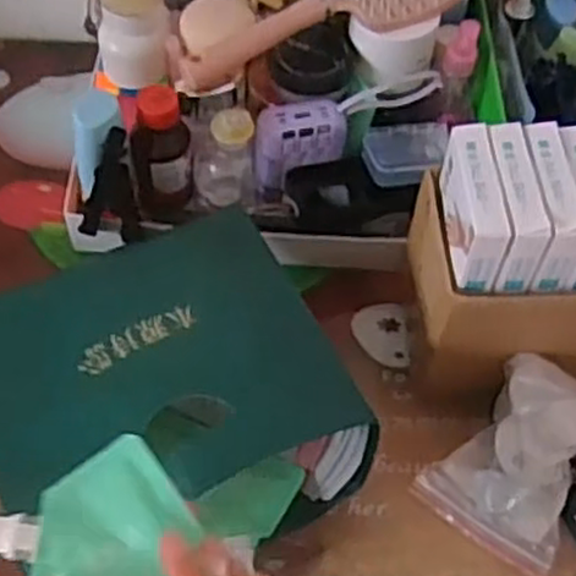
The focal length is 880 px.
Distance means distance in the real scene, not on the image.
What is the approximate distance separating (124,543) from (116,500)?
20mm

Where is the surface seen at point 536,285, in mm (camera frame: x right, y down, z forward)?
(144, -1, 514)

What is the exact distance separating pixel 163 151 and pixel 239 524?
25.6 cm

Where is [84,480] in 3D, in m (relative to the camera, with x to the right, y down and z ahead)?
(-0.096, 0.090, 0.410)

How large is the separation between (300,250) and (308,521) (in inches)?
7.91

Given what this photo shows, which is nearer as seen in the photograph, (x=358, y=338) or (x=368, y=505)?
(x=368, y=505)

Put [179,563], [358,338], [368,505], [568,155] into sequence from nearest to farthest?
1. [179,563]
2. [568,155]
3. [368,505]
4. [358,338]

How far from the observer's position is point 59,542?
1.299 feet

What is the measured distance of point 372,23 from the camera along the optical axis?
610 millimetres

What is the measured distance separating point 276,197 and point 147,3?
164mm

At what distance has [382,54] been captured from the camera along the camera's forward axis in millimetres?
620

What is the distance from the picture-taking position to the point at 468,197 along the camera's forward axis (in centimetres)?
48.7

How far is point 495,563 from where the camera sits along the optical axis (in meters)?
0.551

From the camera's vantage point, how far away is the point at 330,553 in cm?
55.7

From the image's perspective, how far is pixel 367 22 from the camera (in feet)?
2.005

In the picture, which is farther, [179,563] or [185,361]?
[185,361]

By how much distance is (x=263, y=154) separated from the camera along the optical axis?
62.4 centimetres

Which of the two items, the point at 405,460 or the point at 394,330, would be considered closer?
the point at 405,460

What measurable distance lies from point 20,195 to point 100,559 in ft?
1.265

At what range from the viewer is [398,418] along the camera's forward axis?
1.988 ft

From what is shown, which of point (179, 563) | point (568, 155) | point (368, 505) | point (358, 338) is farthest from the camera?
point (358, 338)

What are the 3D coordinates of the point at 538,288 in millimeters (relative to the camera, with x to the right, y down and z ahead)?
(146, 0, 516)

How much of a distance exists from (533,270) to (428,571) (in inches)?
7.97
